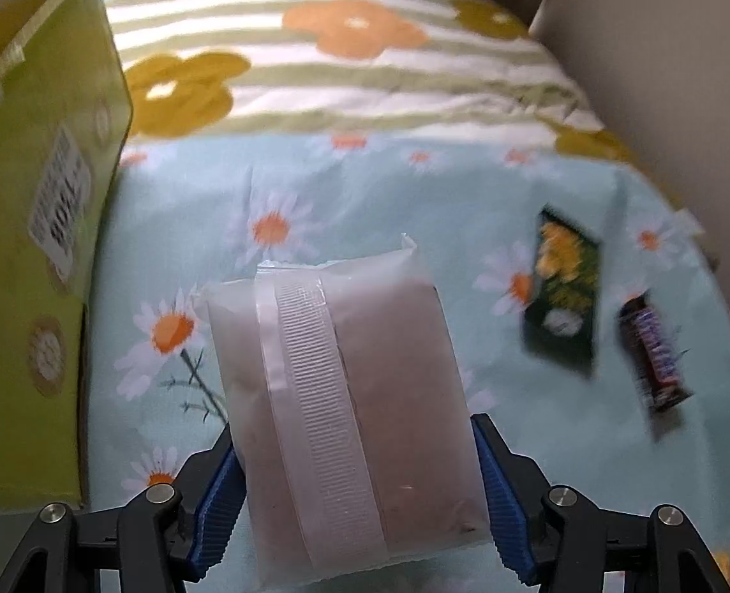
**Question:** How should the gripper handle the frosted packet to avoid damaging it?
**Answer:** Grip its sides gently, without squeezing.

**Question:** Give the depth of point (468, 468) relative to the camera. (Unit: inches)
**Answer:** 3.7 in

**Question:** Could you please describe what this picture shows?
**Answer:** Two dark gripper fingers with blue pads flank a frosted whitish packet on a light blue daisy-patterned cloth, with a green box on the left, two small dark packets on the right and a striped flowered cloth behind.

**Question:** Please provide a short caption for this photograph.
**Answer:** A gripper reaches around a frosted packet on a daisy-patterned cloth.

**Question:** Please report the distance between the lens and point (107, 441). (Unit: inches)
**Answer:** 5.7 in

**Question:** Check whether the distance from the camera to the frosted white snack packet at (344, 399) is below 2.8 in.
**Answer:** Nope

